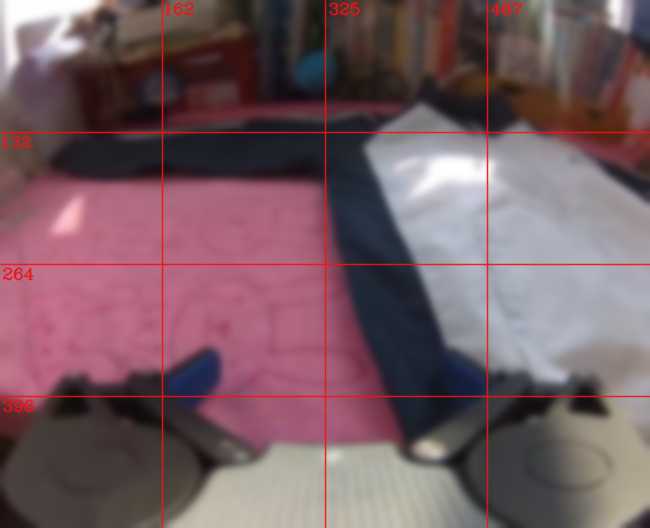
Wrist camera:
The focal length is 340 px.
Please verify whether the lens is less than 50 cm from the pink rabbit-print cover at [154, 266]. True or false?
true
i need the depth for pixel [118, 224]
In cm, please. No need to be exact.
about 26 cm
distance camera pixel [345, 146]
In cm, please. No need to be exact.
about 34 cm
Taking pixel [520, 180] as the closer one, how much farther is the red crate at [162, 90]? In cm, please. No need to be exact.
about 20 cm
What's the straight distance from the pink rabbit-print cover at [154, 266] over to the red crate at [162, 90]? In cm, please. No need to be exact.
about 47 cm
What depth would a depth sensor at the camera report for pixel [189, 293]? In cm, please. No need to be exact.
about 19 cm
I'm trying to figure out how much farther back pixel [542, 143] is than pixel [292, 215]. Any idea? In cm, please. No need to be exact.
about 14 cm
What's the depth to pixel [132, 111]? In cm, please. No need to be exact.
about 48 cm
